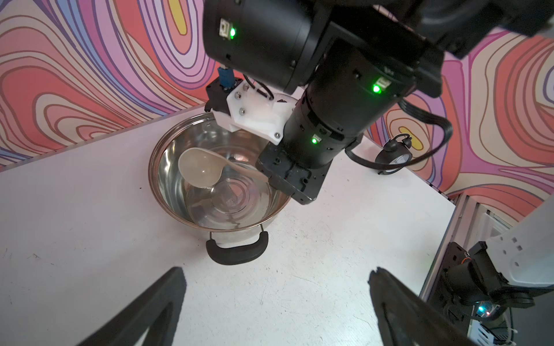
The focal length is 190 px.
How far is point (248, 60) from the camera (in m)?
0.107
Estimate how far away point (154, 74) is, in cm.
50.2
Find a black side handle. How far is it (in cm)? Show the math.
Position in the image: (237, 254)
Opposite edges: (208, 253), (267, 244)
Size in pixels = √((267 - 208)² + (253 - 244)²) = 60 px
Real size ≈ 8.0 cm
Distance from the camera = focal length · real size / size in pixels = 190 · 8.0 / 60 = 25.3 cm
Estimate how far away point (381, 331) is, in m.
0.085
